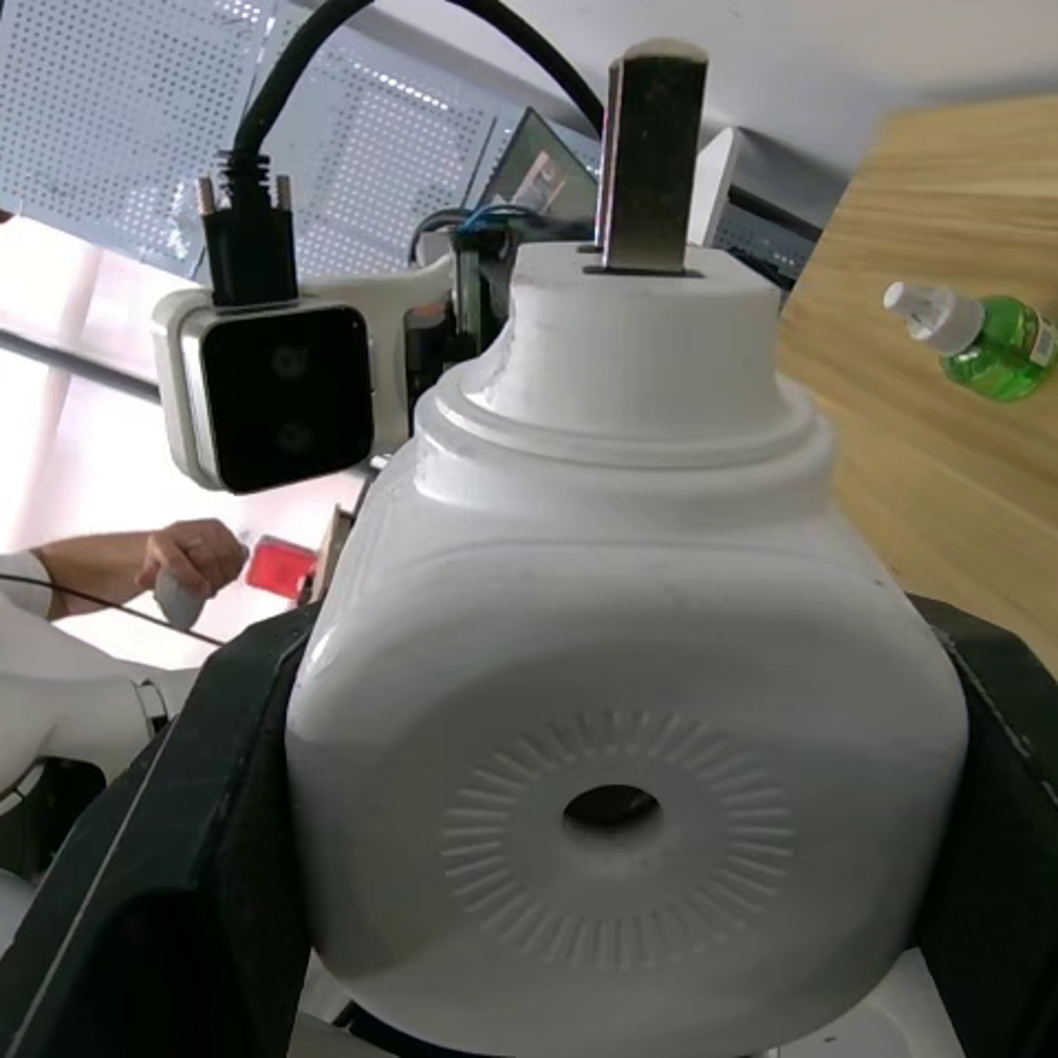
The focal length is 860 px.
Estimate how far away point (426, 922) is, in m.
0.07
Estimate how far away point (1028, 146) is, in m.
0.47
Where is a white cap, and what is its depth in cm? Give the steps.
Pixel: (942, 316)
Endpoints: (886, 291), (976, 336)
Apparent size = sqrt((976 - 886)^2 + (336 - 291)^2) = 101 px
Physical size ≈ 4.7 cm
Distance = focal length * physical size / apparent size = 860 * 4.7 / 101 = 40.0 cm
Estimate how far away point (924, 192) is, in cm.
55.1
